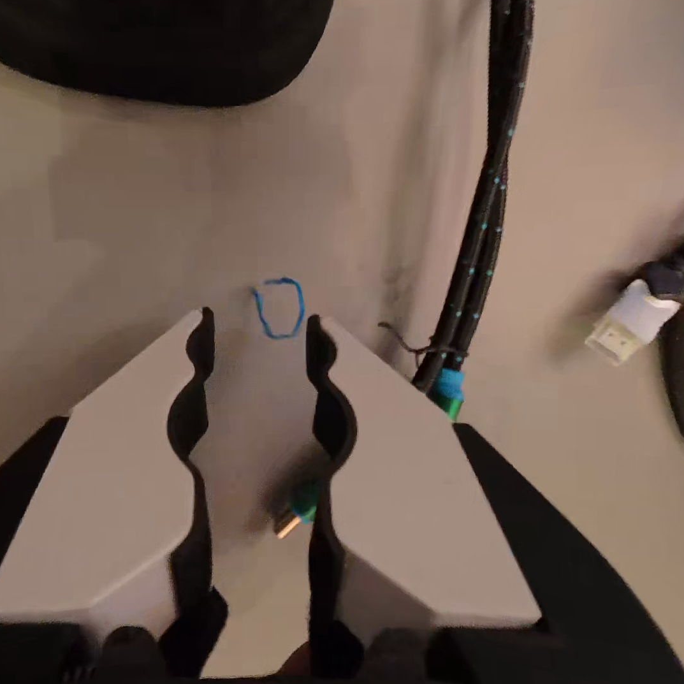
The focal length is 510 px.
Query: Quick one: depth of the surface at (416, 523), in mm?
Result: 76 millimeters
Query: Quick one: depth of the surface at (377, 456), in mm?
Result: 87 millimeters
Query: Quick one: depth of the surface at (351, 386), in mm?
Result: 104 millimeters
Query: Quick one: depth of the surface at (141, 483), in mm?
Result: 75 millimeters
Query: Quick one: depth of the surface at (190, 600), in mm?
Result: 73 millimeters
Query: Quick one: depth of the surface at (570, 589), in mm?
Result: 70 millimeters
